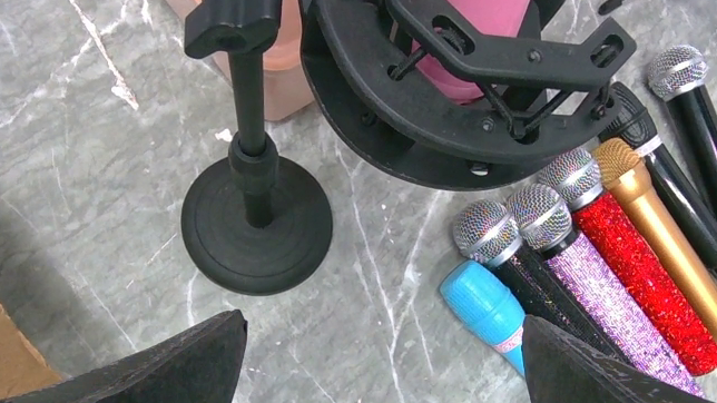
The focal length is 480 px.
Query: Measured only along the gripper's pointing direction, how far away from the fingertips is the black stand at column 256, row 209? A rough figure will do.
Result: 15 centimetres.
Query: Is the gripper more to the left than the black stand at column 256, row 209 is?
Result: Nope.
